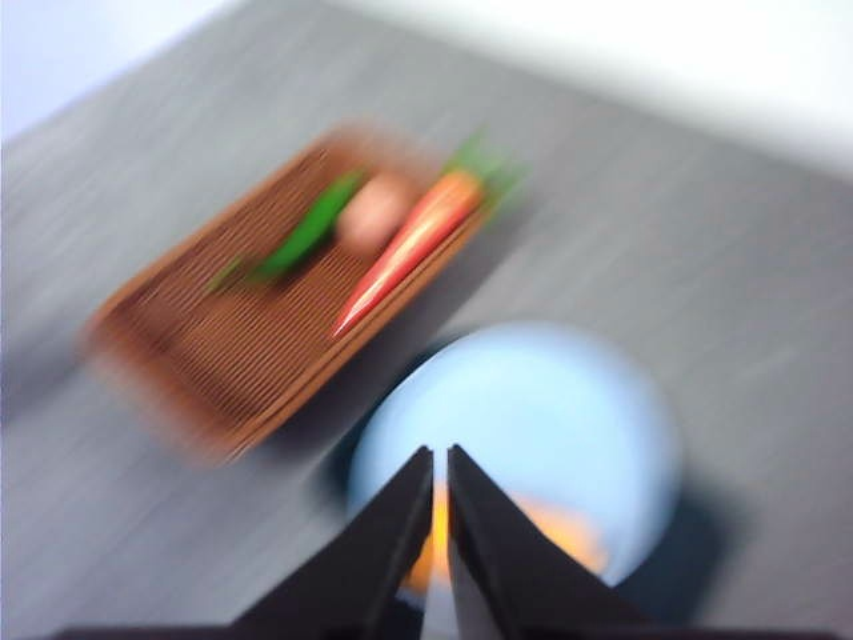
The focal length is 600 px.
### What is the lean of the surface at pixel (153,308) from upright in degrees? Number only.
20

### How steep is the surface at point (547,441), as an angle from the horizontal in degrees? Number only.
0

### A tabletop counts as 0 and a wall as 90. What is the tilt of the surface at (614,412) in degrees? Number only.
30

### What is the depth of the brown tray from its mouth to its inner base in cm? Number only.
5.3

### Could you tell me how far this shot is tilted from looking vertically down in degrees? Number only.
36

